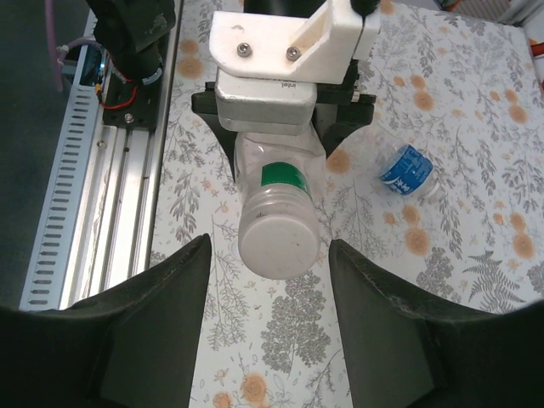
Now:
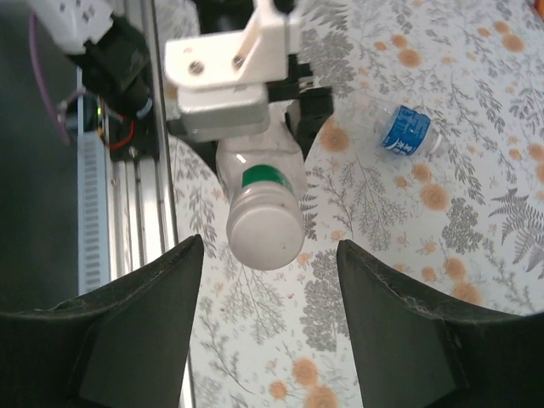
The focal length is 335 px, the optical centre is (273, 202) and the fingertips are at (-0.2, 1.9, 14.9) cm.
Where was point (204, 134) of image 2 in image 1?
[237, 124]
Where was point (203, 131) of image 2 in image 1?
[237, 121]
